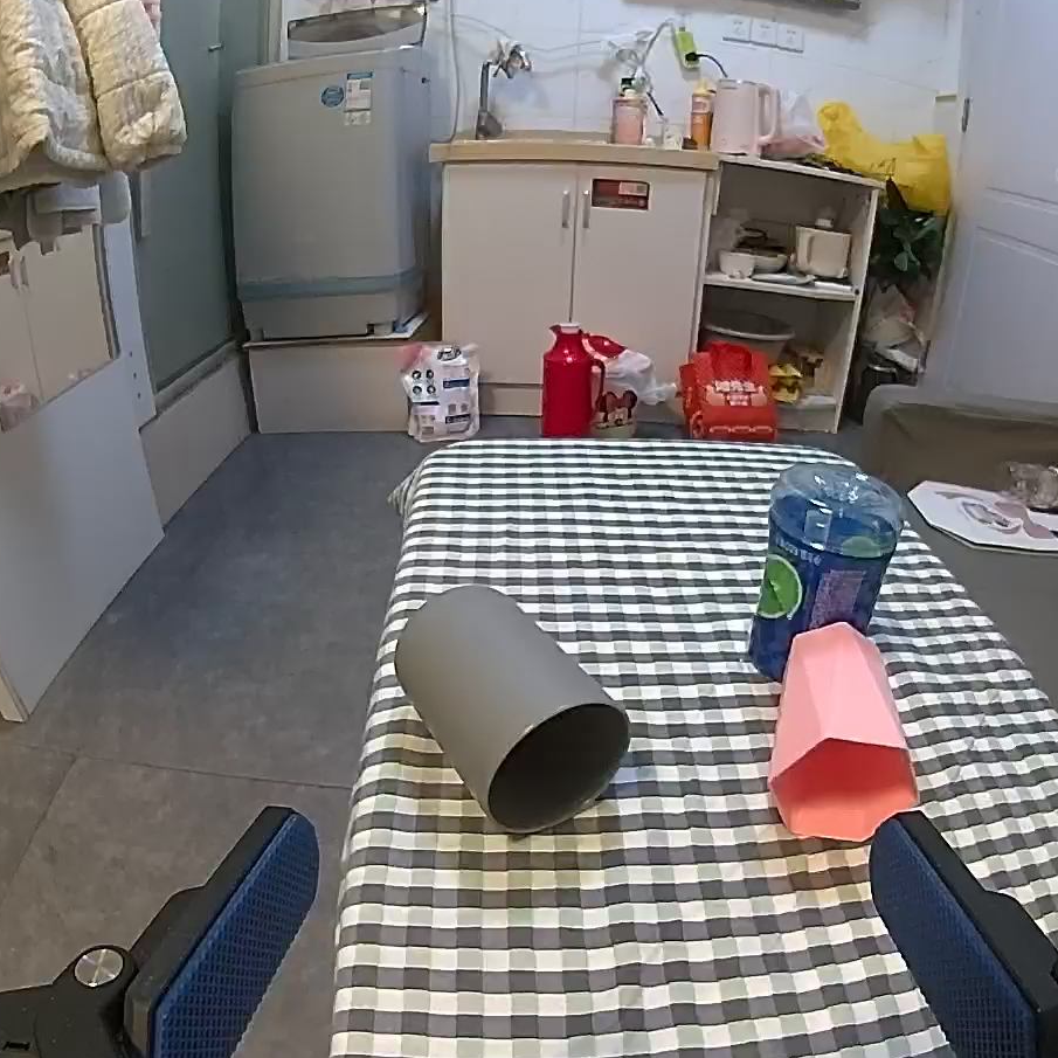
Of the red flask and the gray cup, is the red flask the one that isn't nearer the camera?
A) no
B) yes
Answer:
B
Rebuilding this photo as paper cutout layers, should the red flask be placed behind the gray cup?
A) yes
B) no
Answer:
A
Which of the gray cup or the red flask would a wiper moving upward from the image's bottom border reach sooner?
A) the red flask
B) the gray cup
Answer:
B
